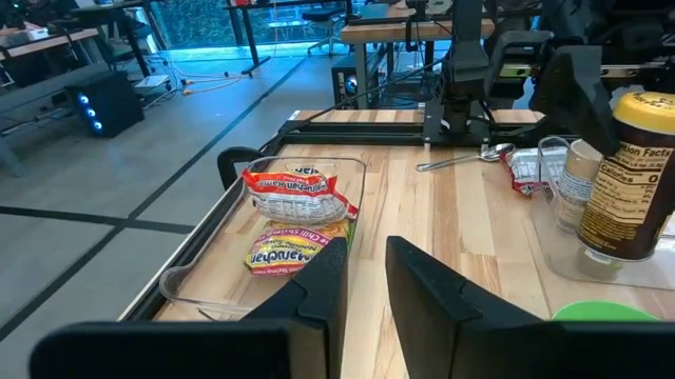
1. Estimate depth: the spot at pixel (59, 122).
Around 3.47 m
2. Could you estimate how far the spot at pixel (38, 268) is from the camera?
Around 1.77 m
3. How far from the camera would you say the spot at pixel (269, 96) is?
Around 3.65 m
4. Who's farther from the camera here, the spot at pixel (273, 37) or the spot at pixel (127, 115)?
The spot at pixel (273, 37)
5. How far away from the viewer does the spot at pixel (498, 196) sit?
Around 0.54 m
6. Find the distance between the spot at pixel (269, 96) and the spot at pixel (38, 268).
Around 2.51 m
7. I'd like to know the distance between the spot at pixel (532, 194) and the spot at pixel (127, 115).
Around 3.75 m
